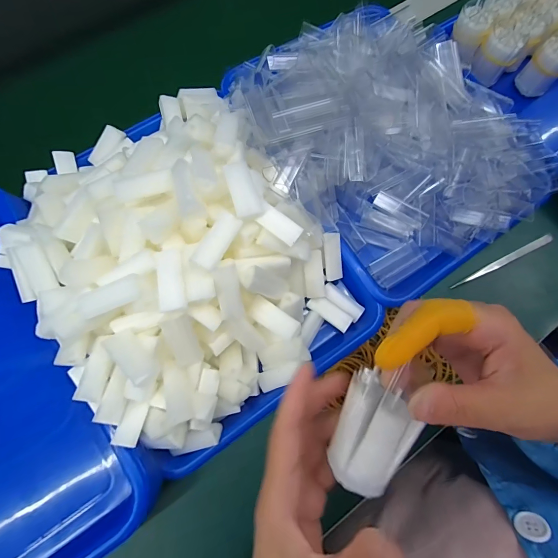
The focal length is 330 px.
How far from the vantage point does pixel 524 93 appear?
0.371 meters

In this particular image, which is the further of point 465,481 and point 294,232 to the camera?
point 465,481

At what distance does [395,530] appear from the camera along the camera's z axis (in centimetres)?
27.8

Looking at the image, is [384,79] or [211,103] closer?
[384,79]

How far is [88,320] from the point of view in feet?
0.865

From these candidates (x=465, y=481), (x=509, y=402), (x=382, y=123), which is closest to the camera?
(x=509, y=402)

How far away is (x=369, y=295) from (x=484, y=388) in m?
0.153

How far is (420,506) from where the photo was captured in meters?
0.296

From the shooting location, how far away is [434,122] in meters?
0.312

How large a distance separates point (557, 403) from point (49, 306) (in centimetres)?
34.3

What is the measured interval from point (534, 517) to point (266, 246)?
10.37 inches

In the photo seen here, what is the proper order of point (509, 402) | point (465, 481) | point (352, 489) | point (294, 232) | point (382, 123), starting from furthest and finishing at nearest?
point (382, 123), point (465, 481), point (294, 232), point (352, 489), point (509, 402)

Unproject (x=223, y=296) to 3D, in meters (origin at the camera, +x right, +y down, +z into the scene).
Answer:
(-0.041, 0.011, 0.262)

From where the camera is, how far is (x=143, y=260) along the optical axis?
255 mm

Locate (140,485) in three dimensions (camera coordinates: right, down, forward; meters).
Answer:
(-0.100, 0.150, 0.276)

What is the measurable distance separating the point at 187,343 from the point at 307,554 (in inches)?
6.00

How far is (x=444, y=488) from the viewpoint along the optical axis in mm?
304

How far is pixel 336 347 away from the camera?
326mm

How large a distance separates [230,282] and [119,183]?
0.112 metres

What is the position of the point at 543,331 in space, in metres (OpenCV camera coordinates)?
(0.297, 0.057, 0.351)

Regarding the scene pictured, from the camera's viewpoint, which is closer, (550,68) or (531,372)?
(531,372)

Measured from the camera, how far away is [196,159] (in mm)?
264

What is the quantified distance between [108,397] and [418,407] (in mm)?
218
